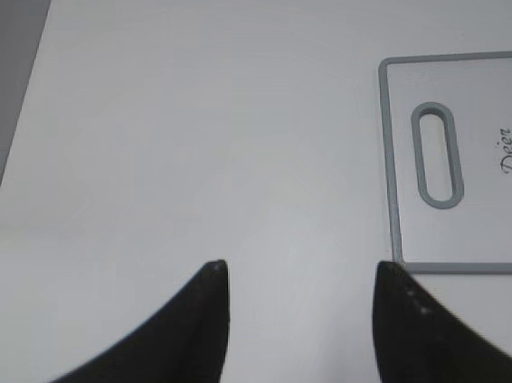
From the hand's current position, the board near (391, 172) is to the right.
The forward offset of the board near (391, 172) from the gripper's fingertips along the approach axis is 29.5 centimeters.
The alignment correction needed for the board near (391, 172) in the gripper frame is 9.0 centimeters right and 7.2 centimeters down.
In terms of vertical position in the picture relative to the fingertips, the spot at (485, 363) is further down.
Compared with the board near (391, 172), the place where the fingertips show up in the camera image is lower.
